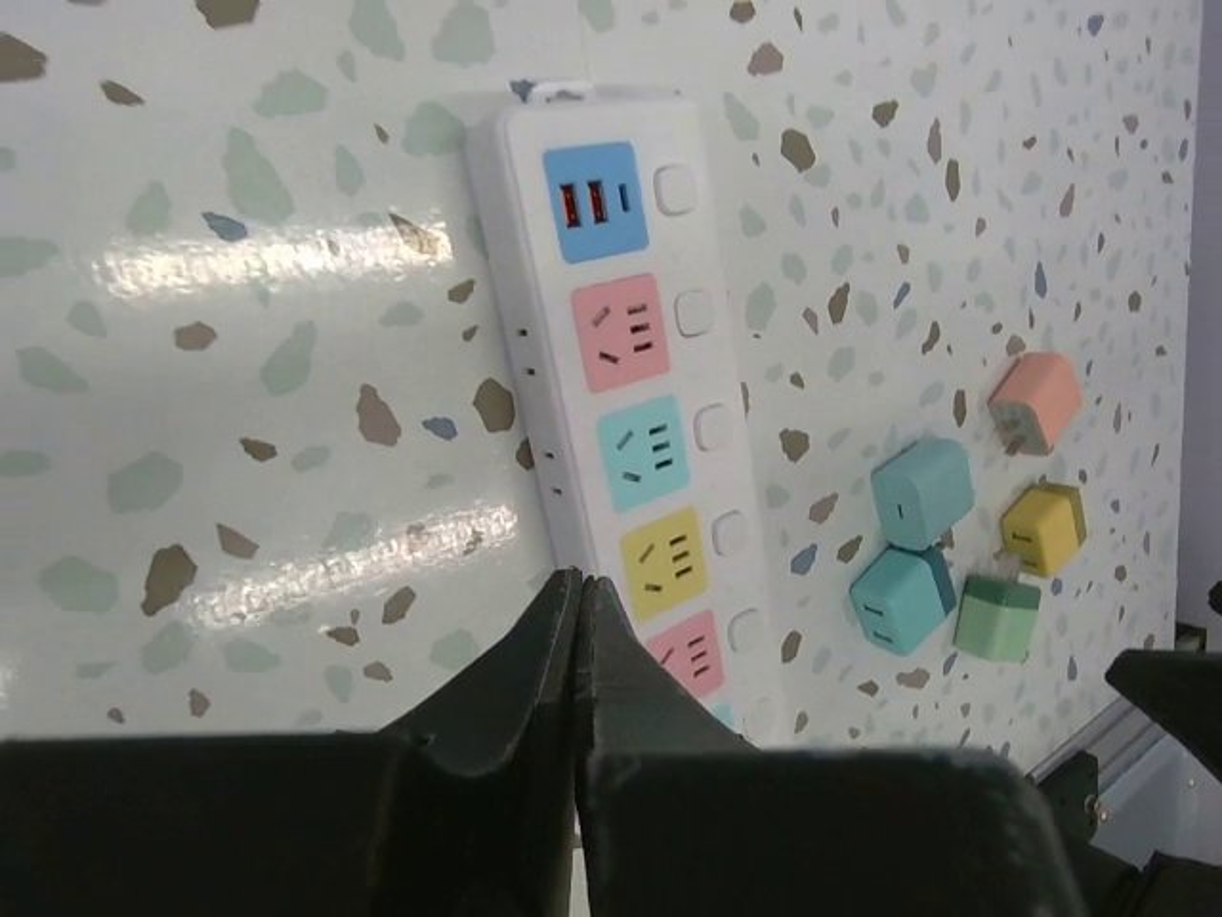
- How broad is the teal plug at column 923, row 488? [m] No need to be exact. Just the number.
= 0.05
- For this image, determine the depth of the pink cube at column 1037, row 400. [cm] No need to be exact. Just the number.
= 40
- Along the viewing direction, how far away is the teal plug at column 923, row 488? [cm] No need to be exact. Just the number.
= 35
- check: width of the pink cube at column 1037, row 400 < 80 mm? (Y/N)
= Y.
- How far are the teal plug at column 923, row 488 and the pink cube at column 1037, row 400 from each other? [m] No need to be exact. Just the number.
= 0.11
